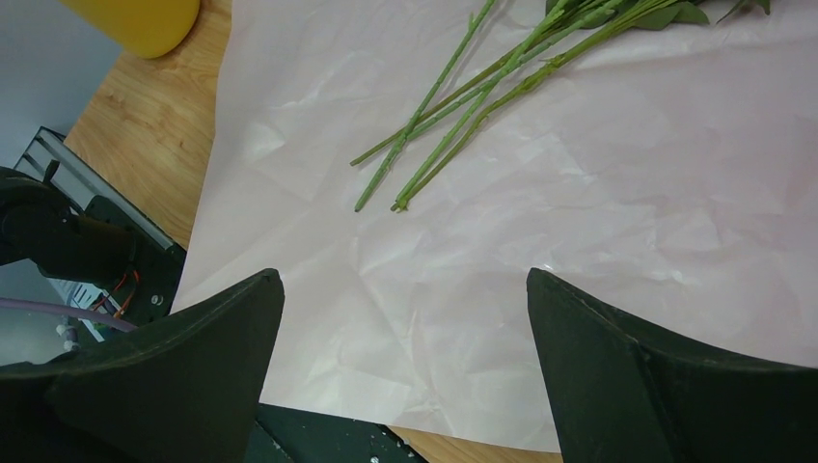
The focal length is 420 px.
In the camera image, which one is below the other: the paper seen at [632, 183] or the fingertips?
the fingertips
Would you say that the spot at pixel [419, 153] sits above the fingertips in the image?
yes
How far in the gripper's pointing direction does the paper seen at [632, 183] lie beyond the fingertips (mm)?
118 millimeters
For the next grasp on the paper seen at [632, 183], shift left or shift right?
right
